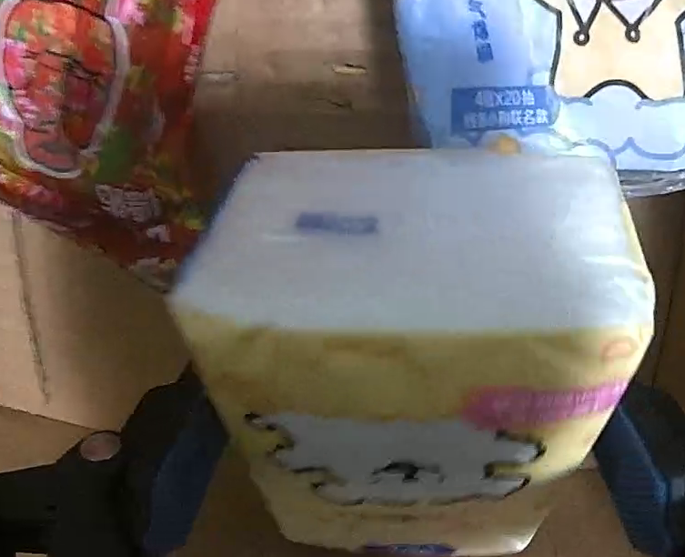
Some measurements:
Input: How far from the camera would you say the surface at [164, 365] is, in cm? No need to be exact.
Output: 16
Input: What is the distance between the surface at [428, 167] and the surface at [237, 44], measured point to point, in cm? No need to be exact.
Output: 6
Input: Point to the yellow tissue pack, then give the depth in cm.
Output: [410, 344], 7 cm
